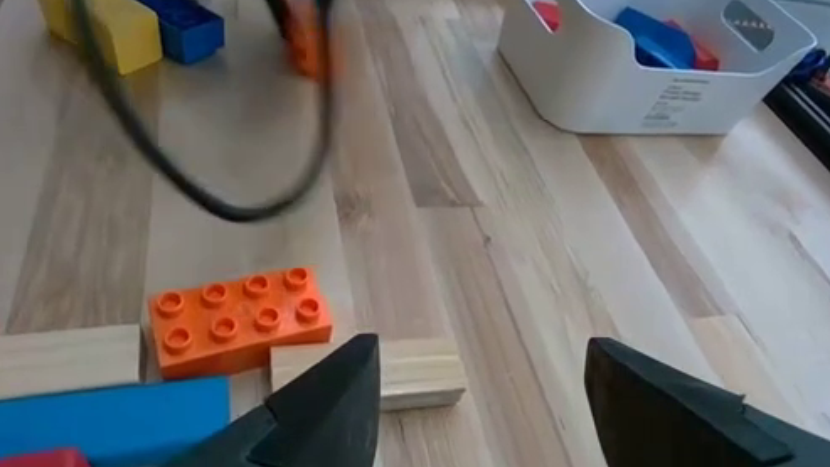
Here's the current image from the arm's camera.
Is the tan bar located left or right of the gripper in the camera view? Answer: Left.
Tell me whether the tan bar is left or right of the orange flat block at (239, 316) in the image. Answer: Right.
